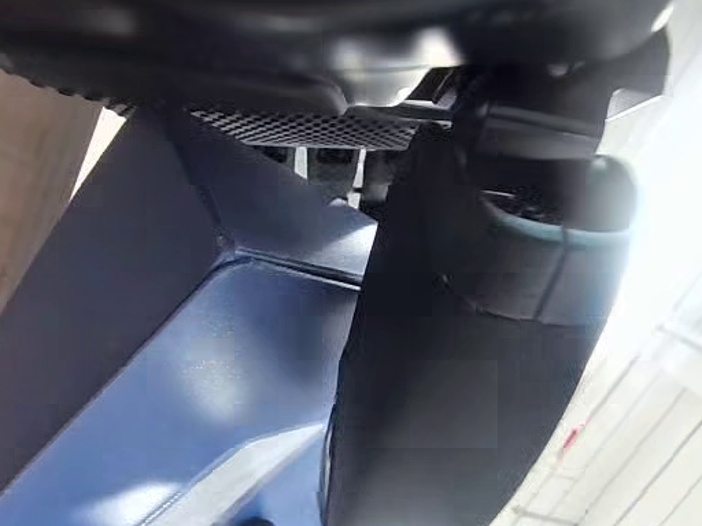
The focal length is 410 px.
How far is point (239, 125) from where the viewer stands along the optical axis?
0.103 m

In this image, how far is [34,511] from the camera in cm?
9.8

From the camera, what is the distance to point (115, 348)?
79mm

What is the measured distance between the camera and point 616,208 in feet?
0.140

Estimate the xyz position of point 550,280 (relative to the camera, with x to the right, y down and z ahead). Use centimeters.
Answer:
(2.0, 0.2, 4.1)

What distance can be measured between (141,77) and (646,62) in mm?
65

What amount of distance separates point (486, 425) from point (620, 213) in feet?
0.092

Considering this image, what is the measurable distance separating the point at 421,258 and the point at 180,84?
36mm

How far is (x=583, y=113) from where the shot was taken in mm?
49

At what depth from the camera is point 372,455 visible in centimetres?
5.3

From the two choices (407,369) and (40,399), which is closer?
(407,369)

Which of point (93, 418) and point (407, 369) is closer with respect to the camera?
point (407, 369)

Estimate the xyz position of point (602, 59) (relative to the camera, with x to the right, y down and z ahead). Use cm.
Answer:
(2.9, -2.4, 4.9)

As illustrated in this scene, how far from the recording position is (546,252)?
0.040m

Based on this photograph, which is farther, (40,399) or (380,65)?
(40,399)

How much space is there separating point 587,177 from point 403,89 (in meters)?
0.025

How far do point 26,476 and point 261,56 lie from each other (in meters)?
0.103

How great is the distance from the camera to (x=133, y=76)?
0.158 ft

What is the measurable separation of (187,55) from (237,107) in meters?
0.012

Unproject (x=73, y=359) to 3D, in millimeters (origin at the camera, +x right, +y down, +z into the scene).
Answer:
(-60, 21, 86)

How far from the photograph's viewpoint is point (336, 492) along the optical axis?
60mm
